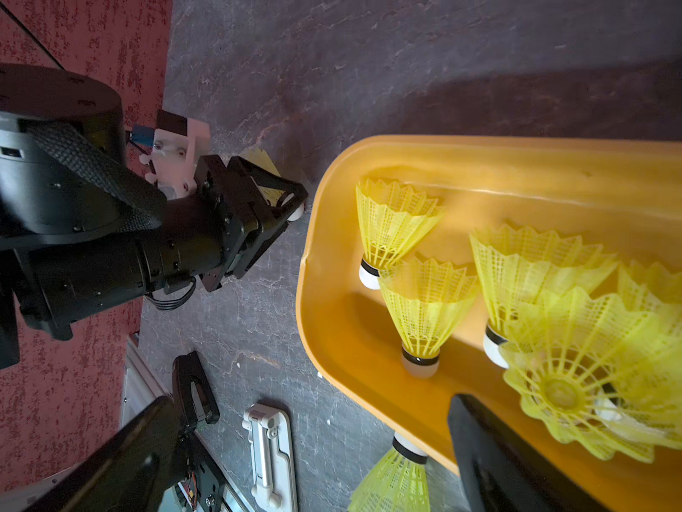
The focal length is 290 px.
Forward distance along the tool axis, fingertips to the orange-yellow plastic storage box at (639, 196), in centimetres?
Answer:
Looks like 8.0 centimeters.
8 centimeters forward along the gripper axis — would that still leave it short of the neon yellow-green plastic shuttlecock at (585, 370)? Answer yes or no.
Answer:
No
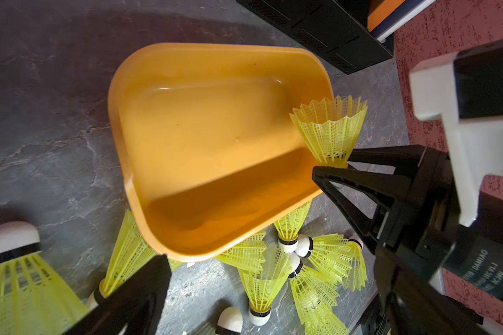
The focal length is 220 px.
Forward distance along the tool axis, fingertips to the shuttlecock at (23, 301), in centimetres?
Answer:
Looks like 1.5 centimeters.
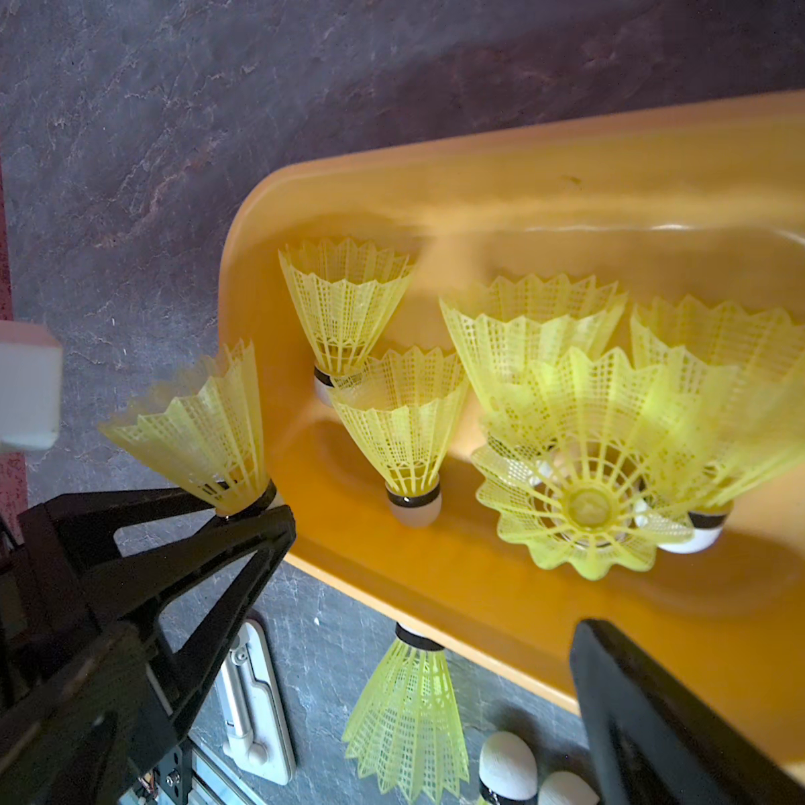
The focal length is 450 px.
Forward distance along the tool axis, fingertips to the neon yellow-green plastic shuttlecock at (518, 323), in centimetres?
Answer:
Looks like 7.7 centimeters.
